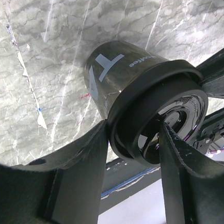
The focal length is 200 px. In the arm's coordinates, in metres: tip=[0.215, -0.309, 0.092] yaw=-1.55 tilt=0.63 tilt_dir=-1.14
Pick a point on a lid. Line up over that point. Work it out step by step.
Lid: pixel (183, 108)
Going straight down, the gripper lands at: (133, 125)
Offset right in the picture ≈ 0.030 m
Offset up in the picture ≈ 0.015 m
Picture right, in the arm's axes = (cos(yaw), sin(yaw)) = (cos(-1.55), sin(-1.55)) = (0.021, -1.000)
Picture up, in the arm's axes = (-sin(yaw), cos(yaw)) = (1.000, 0.021)
Move = offset right · picture right + offset up · picture up = 0.030 · (0.021, -1.000) + 0.015 · (1.000, 0.021) = (0.016, -0.030) m
Target = tip + move = (0.215, -0.309) + (0.016, -0.030) = (0.231, -0.339) m
Length of the move = √(0.016² + (-0.030)²) = 0.034 m
Lined up to begin with (within 0.02 m)? 0.034 ≥ 0.02, so no
